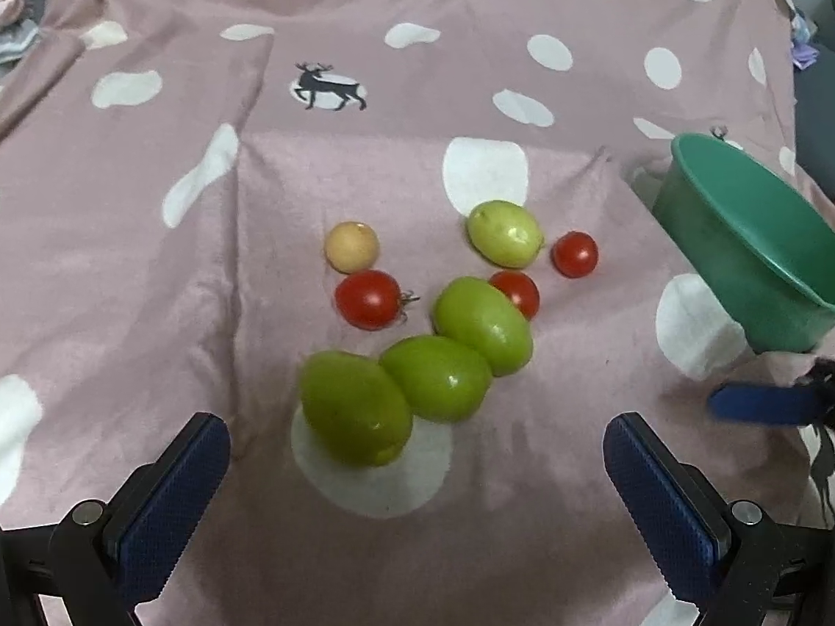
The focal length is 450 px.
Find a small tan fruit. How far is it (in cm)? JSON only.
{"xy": [353, 245], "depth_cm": 22.2}
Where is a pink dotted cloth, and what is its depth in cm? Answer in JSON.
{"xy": [54, 239], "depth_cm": 19.8}
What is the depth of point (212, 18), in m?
0.441
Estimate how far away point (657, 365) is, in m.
0.225
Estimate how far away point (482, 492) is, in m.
0.168
